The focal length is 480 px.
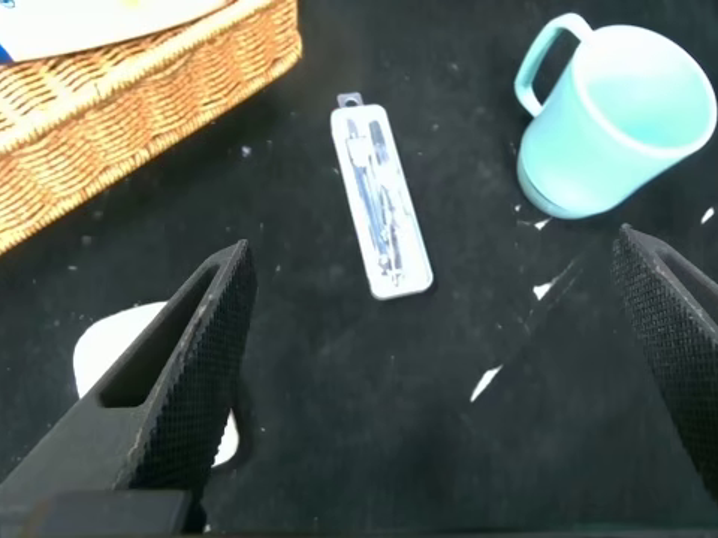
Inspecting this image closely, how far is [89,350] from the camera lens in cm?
23.4

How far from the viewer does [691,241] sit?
0.317 metres

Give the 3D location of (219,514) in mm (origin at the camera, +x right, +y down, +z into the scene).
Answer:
(-67, 118, 237)

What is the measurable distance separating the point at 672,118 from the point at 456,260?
0.143 metres

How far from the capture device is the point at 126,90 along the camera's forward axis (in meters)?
0.246

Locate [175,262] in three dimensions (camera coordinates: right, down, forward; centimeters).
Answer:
(-10.1, -0.4, 27.6)

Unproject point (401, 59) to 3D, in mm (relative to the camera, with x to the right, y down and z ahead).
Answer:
(31, -149, 340)

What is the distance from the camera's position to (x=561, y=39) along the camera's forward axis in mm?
366

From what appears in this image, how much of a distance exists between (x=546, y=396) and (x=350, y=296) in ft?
0.417

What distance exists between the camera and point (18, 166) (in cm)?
23.5

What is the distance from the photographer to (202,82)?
11.07 inches

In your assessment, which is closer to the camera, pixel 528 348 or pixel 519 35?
pixel 528 348

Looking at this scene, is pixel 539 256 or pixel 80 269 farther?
pixel 539 256

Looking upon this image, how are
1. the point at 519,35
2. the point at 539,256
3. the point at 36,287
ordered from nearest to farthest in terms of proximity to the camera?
the point at 36,287 → the point at 539,256 → the point at 519,35

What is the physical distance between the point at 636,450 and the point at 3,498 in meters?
0.297

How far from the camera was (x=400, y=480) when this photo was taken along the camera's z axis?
25.0 cm

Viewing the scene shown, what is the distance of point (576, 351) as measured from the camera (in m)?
0.282

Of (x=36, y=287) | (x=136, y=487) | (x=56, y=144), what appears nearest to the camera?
(x=136, y=487)

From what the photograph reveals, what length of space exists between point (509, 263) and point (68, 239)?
254 mm

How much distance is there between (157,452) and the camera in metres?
0.074

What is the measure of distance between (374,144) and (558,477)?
22.3cm

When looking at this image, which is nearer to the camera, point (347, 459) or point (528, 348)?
point (347, 459)

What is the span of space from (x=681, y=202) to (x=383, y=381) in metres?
0.250
